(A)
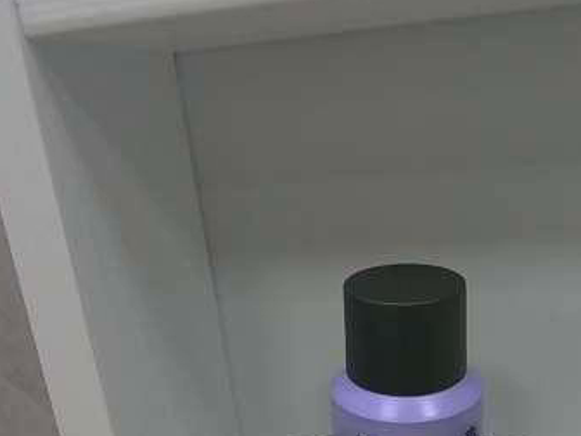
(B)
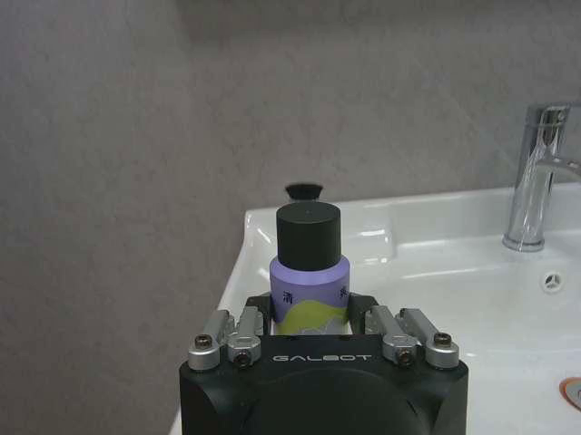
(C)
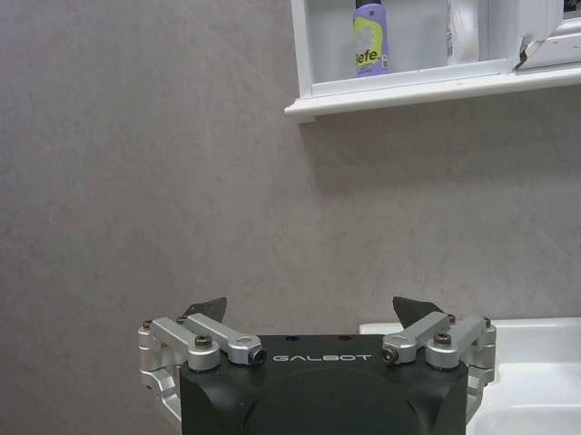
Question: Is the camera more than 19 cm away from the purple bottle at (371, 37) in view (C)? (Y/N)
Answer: Y

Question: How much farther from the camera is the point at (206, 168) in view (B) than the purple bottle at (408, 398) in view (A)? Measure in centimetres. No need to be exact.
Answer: 34 cm

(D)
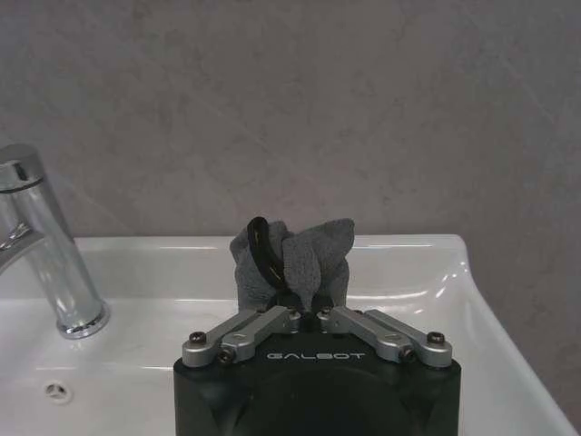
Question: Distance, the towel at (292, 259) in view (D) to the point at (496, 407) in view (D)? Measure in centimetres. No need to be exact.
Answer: 21 cm

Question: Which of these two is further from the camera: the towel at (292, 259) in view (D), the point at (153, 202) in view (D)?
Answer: The point at (153, 202) in view (D)

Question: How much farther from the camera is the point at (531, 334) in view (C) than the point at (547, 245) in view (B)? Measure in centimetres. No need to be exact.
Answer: 8 cm

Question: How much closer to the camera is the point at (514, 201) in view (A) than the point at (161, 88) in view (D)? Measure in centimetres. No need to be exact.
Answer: 7 cm

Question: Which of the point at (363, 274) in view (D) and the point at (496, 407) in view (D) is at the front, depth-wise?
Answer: The point at (496, 407) in view (D)

